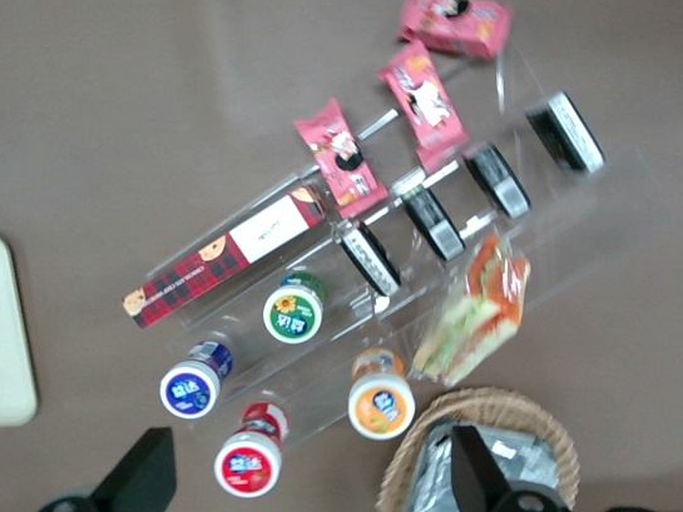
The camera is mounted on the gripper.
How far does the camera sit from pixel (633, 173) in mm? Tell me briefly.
Close to 584 mm.
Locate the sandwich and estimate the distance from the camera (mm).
(476, 313), 366 mm
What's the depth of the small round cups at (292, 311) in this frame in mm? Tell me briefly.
Depth: 453 mm.
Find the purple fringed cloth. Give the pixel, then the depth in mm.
This image doesn't seem to have a purple fringed cloth in it.
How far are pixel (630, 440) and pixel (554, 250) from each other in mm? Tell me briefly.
About 289 mm, straight-line.
